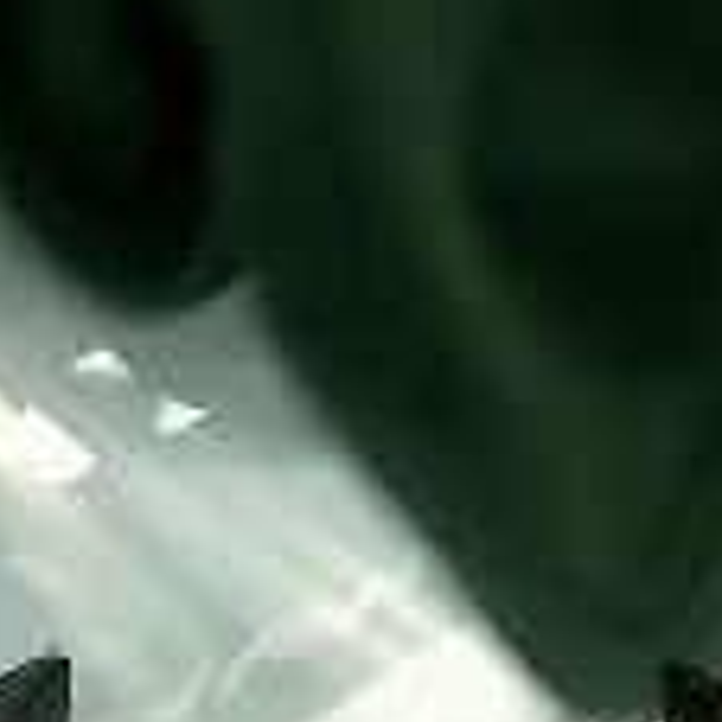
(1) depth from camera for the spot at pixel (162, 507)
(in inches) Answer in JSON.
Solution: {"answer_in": 8.7}
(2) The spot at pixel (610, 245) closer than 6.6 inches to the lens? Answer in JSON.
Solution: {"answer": false}
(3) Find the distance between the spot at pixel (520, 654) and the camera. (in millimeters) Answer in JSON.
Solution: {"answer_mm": 293}
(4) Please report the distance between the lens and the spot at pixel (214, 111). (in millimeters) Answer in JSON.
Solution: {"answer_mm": 201}
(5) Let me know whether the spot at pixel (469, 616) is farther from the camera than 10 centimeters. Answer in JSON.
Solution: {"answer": true}
